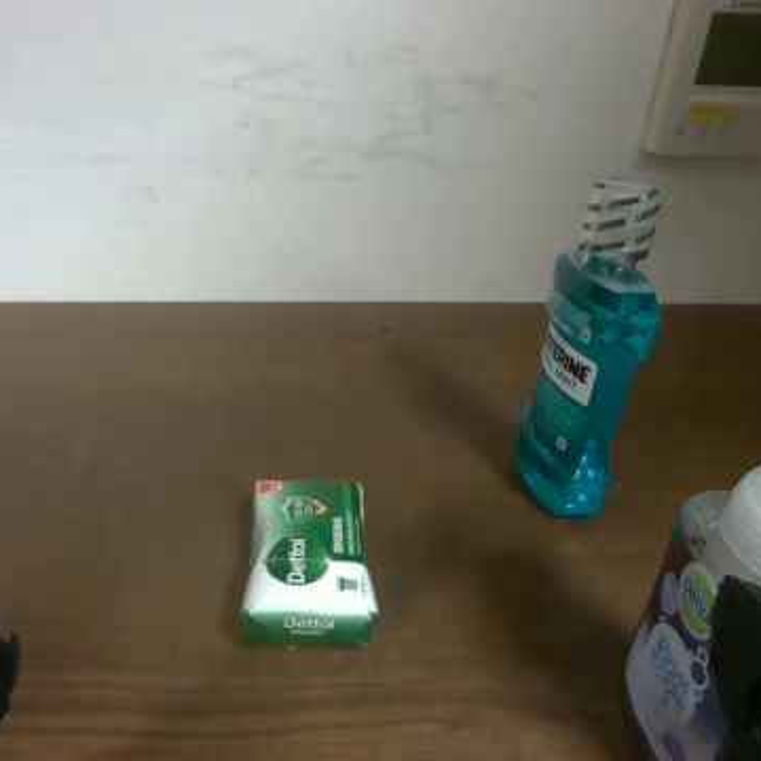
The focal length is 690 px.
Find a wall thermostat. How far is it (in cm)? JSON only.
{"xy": [749, 45], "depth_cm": 54.7}
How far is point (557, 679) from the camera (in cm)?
28.8
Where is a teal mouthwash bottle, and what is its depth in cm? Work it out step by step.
Pixel: (603, 303)
Opposite edges: (559, 514), (631, 181)
Size in the image = sqrt((631 - 559)**2 + (514 - 181)**2) = 341 px
Physical size ~ 17.6 cm
Distance = focal length * physical size / size in the image = 690 * 17.6 / 341 = 35.6 cm
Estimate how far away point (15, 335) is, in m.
0.552
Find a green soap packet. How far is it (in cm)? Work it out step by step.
Pixel: (307, 592)
Opposite edges: (252, 563), (364, 563)
Size in the image = 364 - 252 = 112 px
Physical size ~ 4.9 cm
Distance = focal length * physical size / size in the image = 690 * 4.9 / 112 = 30.2 cm
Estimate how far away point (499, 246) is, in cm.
62.4
